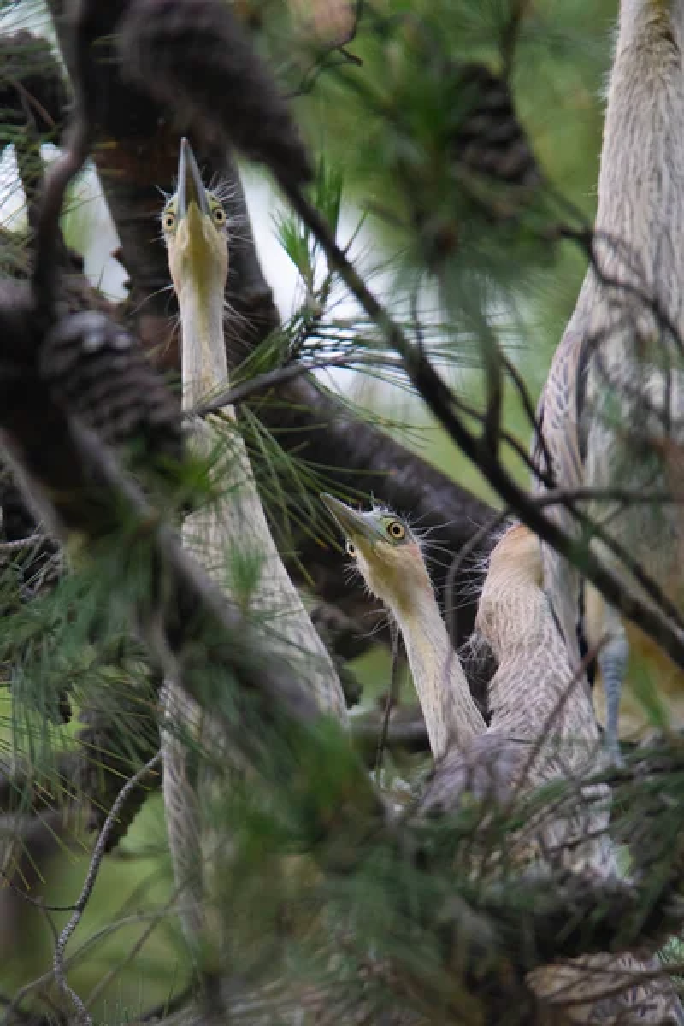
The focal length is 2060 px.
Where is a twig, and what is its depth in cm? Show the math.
Location: (88, 890)
Edge pixels: (64, 992), (153, 756)
Size in the image = √((153 − 64)² + (992 − 756)²) = 252 px
True size ≈ 16.9 cm
Depth = focal length × true size ÷ size in the image = 2060 × 16.9 ÷ 252 = 138.2 cm
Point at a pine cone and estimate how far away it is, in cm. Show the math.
Location: (112, 385)
Edge pixels: (55, 325), (180, 459)
Size in the image = √((180 − 55)² + (459 − 325)²) = 183 px
True size ≈ 9.0 cm
Depth = focal length × true size ÷ size in the image = 2060 × 9.0 ÷ 183 = 101.3 cm
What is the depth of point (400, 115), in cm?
100.5
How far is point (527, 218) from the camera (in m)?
1.034
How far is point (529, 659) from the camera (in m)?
1.730
